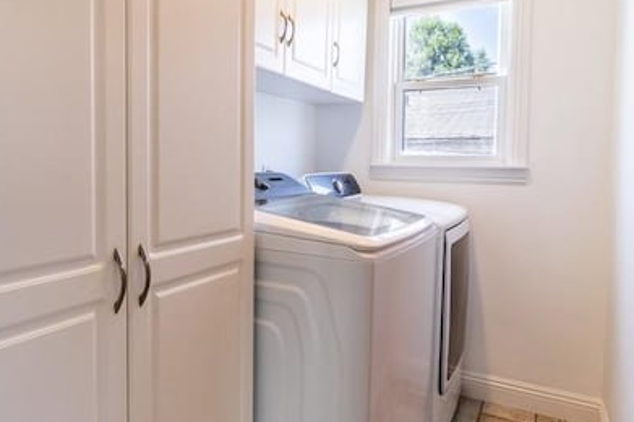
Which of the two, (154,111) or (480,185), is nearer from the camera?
(154,111)

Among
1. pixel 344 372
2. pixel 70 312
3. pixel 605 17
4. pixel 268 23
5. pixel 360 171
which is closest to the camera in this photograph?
pixel 70 312

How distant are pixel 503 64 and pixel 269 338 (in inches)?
75.5

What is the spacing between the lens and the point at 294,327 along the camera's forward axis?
4.51 ft

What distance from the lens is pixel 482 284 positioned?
2.62 m

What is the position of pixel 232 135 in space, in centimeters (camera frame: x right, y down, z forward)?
(-22, -20, 125)

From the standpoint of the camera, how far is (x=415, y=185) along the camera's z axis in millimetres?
2708

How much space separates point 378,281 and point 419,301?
41cm

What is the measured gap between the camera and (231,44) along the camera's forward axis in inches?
48.3

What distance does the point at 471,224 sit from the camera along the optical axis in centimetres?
261

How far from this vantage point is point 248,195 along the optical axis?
1326 mm

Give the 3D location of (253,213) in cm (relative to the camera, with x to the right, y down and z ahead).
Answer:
(-18, 1, 137)

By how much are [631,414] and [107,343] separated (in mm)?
1589

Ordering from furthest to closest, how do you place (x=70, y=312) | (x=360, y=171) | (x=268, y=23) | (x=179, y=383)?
(x=360, y=171), (x=268, y=23), (x=179, y=383), (x=70, y=312)

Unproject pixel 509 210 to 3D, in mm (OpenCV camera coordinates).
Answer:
(930, -10, 2547)

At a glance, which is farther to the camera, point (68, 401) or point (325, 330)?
point (325, 330)

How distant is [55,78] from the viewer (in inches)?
30.6

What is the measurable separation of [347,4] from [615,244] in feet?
5.21

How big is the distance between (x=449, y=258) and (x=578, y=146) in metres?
0.88

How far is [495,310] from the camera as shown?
2620mm

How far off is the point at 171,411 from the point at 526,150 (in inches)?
81.5

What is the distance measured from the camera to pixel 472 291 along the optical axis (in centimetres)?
264

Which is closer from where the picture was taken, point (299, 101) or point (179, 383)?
point (179, 383)
